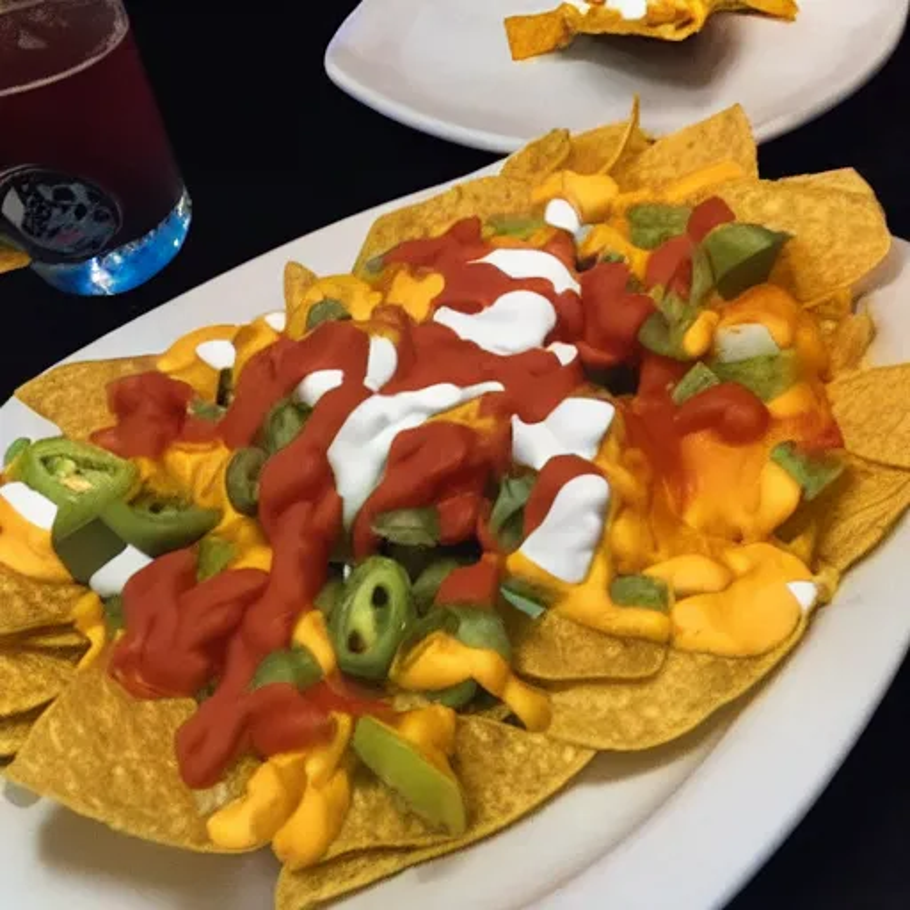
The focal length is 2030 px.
What's the as-the-crow-flies distance from the blue glass @ (125, 258) to the tortilla chip @ (658, 699) (inches)? A rough figure will do. Answer: 13
Say the depth of the tortilla chip @ (658, 699). [inches] A rough figure will do. Answer: 19
Let me know the depth of the green pepper slice @ (372, 617). [inches] A rough figure will do. Answer: 19
nearer the camera? the blue glass @ (125, 258) or the white sour cream @ (381, 434) Answer: white sour cream
How far away from the viewer does the spot at (100, 276) sit (inches)? A rough figure will do. Answer: 29
Depth ordering question: the spot at (441, 578) in front of the spot at (630, 63) relative to the camera? (yes/no) Answer: Yes
Estimate the camera's range to the spot at (809, 587). [inches] A rough figure will do. Answer: 19
Give an estimate of the distance between the spot at (809, 587) and the green pepper slice @ (372, 617). [inches] A rough figure will do. Answer: 4
